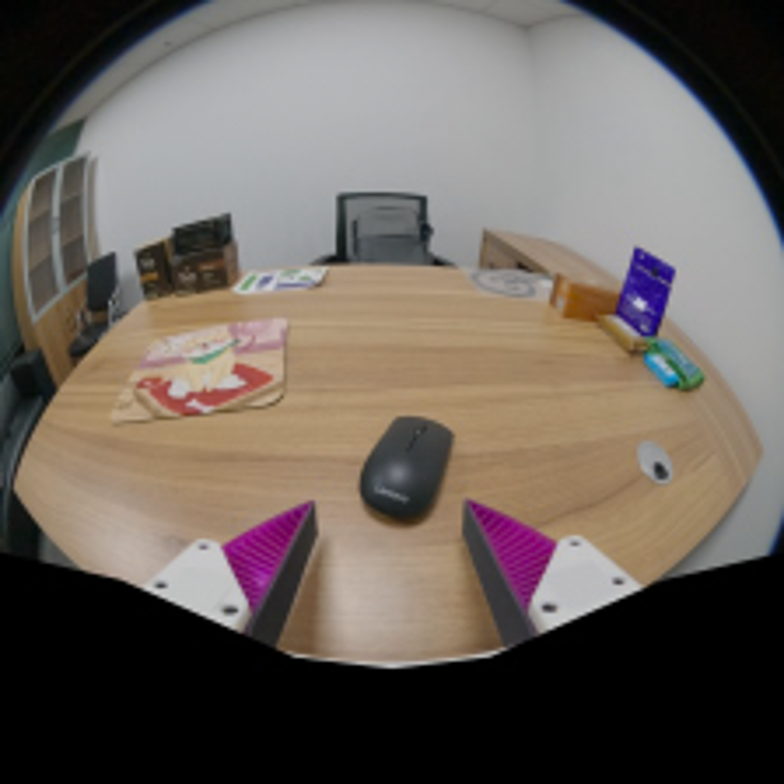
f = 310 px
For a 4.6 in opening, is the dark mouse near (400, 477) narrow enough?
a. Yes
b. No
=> a.
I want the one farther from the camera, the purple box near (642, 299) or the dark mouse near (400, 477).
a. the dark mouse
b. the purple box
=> b.
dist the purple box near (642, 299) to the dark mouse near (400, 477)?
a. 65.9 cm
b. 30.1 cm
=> a.
